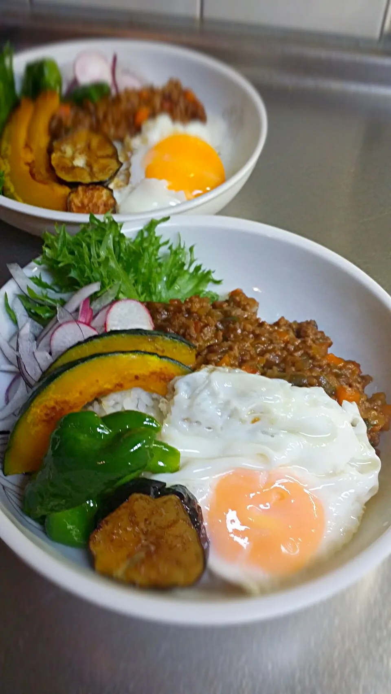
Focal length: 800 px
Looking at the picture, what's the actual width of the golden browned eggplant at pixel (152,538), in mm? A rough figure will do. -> 49
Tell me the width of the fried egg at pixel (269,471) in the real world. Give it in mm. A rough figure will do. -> 86
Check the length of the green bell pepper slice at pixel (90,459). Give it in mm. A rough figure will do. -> 64
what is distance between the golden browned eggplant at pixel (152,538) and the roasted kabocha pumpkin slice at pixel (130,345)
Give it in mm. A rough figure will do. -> 94
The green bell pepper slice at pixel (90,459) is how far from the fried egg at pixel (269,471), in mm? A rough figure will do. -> 88
